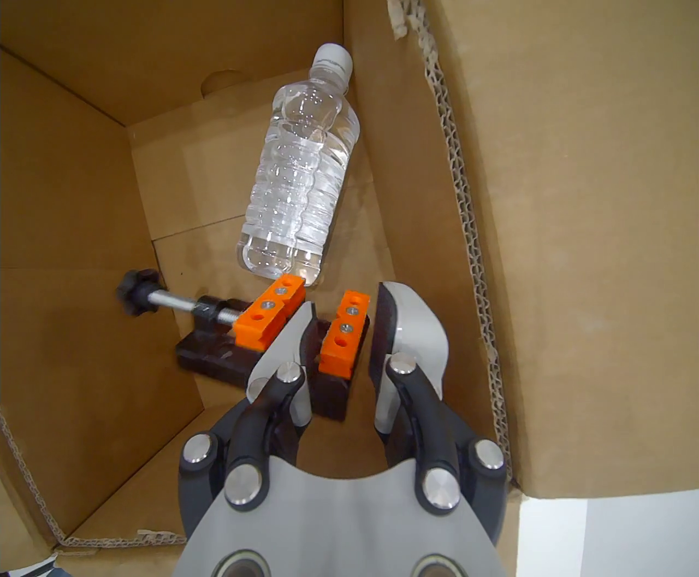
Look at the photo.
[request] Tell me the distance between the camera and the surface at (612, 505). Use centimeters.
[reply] 94.5
